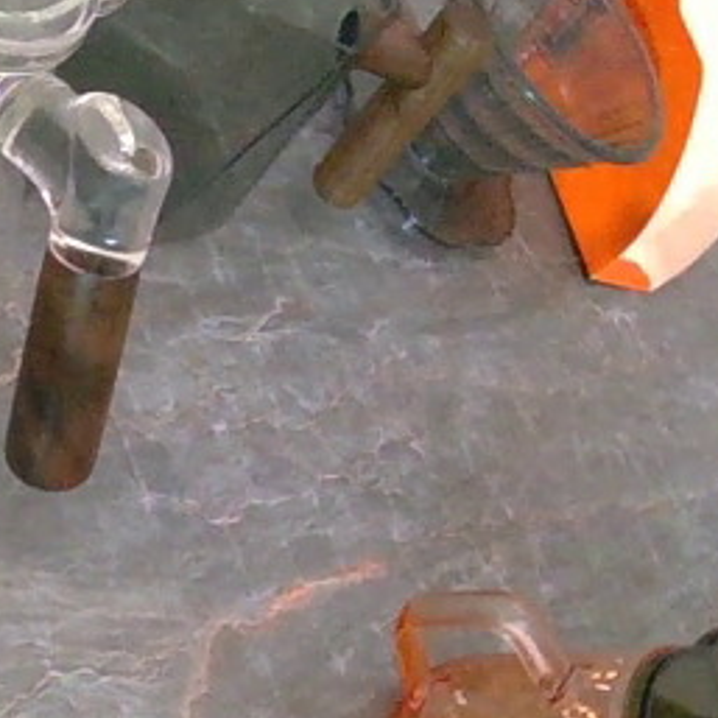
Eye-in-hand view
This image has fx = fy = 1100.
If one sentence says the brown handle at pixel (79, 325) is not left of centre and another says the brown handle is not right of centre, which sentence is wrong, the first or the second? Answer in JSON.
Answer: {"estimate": "the first"}
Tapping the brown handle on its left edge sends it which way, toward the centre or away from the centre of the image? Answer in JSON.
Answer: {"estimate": "toward the centre"}
